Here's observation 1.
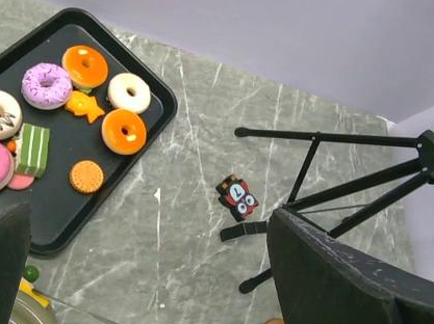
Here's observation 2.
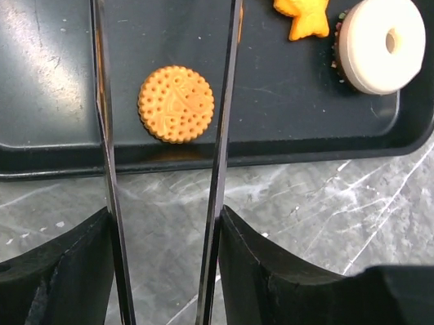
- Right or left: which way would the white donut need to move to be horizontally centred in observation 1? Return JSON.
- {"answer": "right"}
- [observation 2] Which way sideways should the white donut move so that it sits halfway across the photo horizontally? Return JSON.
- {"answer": "left"}
